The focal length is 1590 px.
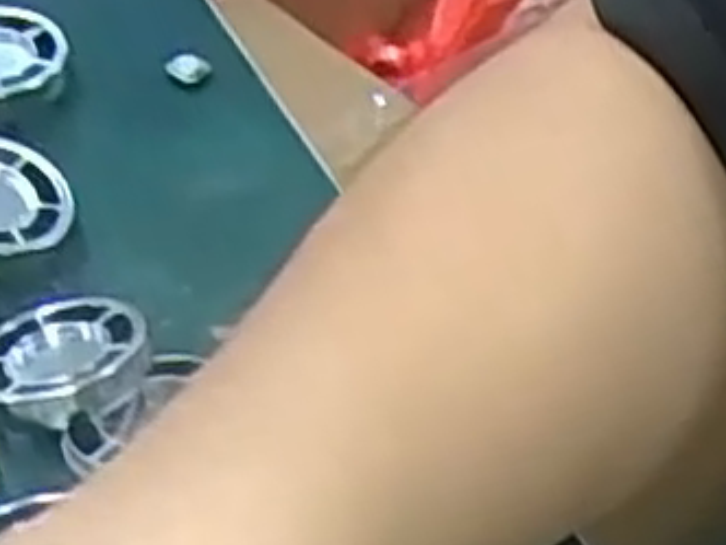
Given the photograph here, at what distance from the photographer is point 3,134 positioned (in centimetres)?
41.4

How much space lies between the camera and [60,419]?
34.0 centimetres

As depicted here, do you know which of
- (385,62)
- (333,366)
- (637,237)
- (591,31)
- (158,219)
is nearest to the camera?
(333,366)

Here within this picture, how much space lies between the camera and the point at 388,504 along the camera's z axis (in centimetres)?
23.2

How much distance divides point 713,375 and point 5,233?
0.544 ft

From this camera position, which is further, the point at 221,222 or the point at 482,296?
the point at 221,222

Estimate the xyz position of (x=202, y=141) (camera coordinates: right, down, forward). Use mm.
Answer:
(-43, -35, 425)

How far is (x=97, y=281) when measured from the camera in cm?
38.0

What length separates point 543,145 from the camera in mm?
319

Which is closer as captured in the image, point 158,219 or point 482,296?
point 482,296

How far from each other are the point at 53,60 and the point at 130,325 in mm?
108

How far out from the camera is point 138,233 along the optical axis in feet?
1.29

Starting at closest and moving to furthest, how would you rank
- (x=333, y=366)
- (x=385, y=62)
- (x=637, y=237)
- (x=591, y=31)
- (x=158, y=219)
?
(x=333, y=366), (x=637, y=237), (x=591, y=31), (x=158, y=219), (x=385, y=62)

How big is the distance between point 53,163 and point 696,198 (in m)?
0.17

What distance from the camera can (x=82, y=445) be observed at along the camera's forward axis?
13.02 inches

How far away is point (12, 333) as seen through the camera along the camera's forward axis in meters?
0.35

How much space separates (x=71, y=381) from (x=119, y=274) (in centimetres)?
4.6

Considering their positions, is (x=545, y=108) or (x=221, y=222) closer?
(x=545, y=108)

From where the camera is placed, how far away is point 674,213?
1.071 ft

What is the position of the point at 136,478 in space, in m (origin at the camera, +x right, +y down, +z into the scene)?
(-0.031, 0.029, 0.222)

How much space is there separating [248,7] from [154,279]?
862mm

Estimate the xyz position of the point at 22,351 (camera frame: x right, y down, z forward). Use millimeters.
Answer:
(-75, 17, 351)
